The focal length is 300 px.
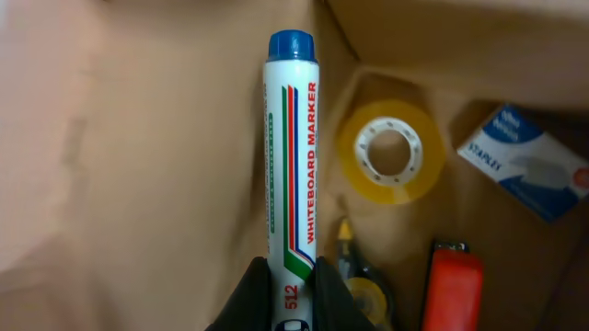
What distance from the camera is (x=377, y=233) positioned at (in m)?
0.181

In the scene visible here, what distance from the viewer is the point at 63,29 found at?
5.78 inches

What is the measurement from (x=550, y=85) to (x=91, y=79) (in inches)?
8.29

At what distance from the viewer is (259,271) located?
8.1 cm

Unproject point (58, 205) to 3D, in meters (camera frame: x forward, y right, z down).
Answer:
(0.174, -0.139, 0.023)

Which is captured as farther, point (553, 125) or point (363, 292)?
point (363, 292)

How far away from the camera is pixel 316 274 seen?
0.081 metres

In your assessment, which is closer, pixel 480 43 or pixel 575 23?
pixel 575 23

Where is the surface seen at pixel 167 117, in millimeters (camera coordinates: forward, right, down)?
(126, -54, -21)

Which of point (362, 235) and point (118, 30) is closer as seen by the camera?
point (118, 30)

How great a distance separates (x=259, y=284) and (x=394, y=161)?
12.5 centimetres

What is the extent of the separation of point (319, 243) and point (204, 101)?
4.73 inches

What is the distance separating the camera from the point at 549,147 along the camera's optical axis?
0.438 ft

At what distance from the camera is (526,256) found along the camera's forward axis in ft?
0.499

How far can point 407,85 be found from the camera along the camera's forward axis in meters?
0.169

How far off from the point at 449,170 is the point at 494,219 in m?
0.034

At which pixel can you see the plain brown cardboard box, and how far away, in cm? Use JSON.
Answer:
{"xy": [138, 137], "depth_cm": 13.7}

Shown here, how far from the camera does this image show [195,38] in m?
0.117
